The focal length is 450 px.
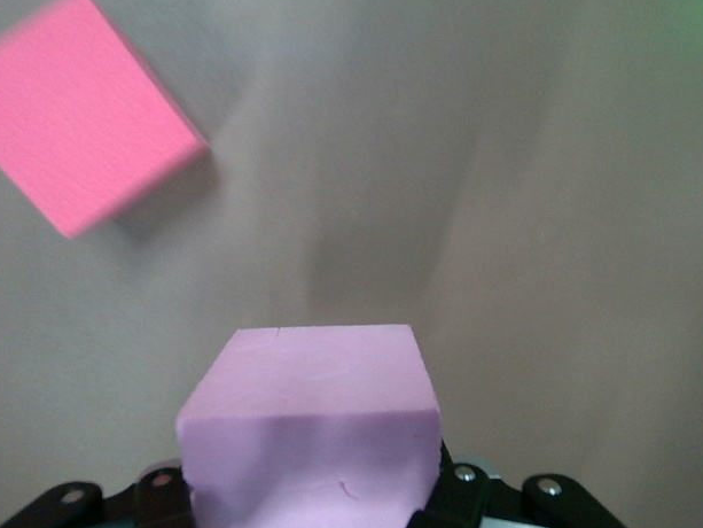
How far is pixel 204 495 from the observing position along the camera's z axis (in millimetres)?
106

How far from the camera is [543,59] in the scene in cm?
24.4

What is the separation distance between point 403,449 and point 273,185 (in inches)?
6.23

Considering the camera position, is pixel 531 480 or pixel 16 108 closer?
pixel 531 480

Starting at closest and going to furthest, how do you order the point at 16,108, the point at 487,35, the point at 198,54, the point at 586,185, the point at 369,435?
the point at 369,435, the point at 16,108, the point at 198,54, the point at 487,35, the point at 586,185

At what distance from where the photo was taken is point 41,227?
211mm

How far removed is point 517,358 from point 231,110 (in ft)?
0.737

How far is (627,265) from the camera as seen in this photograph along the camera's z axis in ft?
0.937

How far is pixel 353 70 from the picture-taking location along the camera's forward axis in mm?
224

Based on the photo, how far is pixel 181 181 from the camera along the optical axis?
0.219 m

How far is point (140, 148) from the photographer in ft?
0.524

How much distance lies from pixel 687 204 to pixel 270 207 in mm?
267

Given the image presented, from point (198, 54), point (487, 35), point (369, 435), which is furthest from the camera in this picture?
point (487, 35)

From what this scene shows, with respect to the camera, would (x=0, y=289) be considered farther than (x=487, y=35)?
No

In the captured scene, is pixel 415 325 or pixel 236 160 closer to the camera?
pixel 236 160

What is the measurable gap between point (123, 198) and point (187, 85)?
7.7 cm

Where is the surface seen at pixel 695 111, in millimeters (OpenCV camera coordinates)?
(213, -94, 271)

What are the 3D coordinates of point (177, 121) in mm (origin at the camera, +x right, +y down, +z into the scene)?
(-63, -52, 161)

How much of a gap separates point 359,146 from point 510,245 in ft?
0.357

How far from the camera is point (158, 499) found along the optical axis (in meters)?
0.102

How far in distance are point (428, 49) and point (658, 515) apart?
1.283ft

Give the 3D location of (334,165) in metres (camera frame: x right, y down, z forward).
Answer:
(-0.009, -0.051, 0.233)

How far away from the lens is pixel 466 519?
8.9 centimetres
